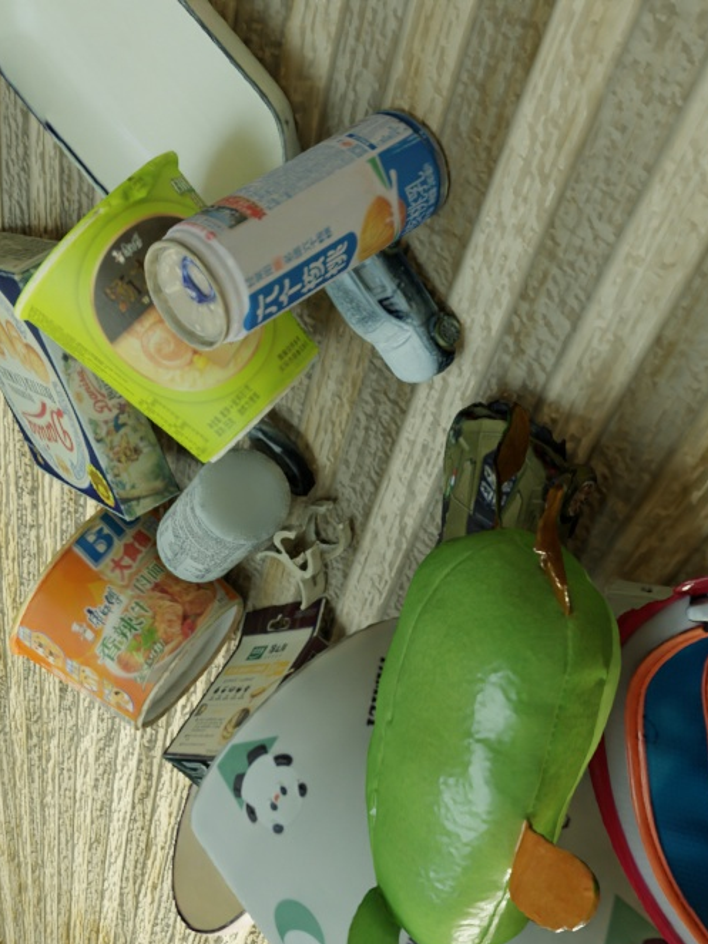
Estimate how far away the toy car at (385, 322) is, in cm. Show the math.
Opposite edges: (361, 263), (438, 375)
Actual span ≈ 6.5 cm
Apparent span = √((438 − 361)² + (375 − 263)²) = 136 px
Focal length ≈ 1310 px
Depth = focal length × actual span / apparent span = 1310 × 6.5 / 136 = 62.6 cm
